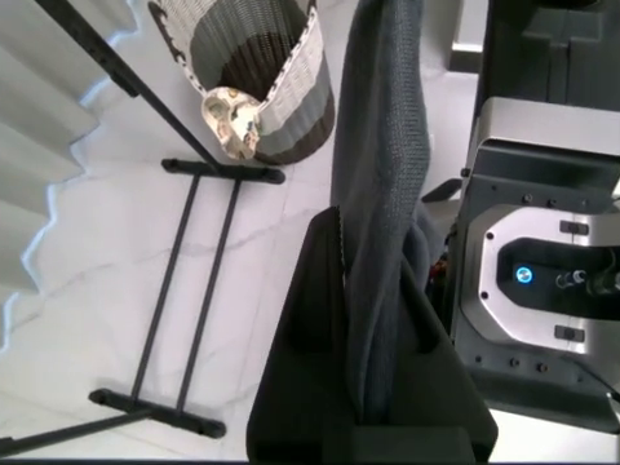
What's the depth to pixel (47, 226)? Reply in plain English. The camera depth at pixel (47, 226) is 1.40 metres.
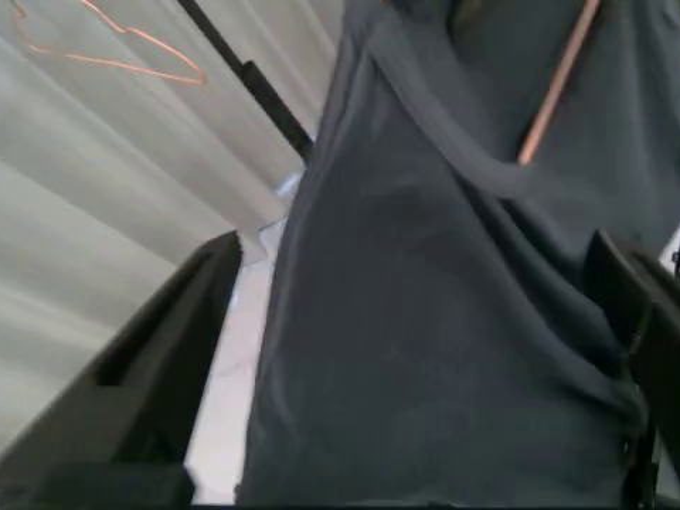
What's the depth to pixel (104, 322)? Reply in plain English. The camera depth at pixel (104, 322) is 1.29 metres.
